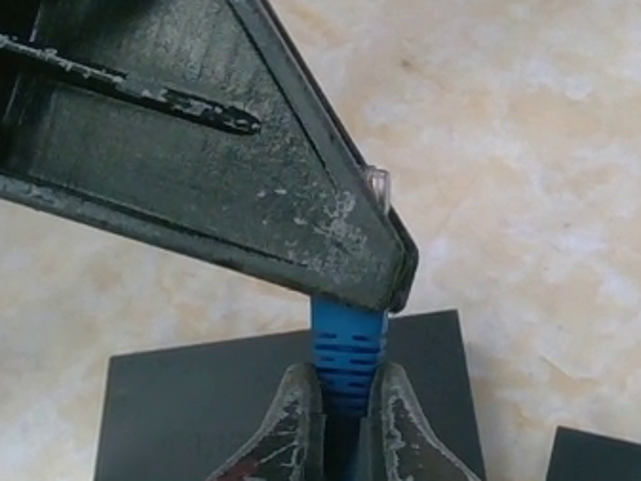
more remote of point [73, 160] and point [586, 384]:
Point [586, 384].
est. distance point [97, 288] to point [586, 384]:
25.1 cm.
point [303, 250] depth (from camera):
13.7 cm.
deeper of point [463, 417] and point [366, 10]:
Point [366, 10].
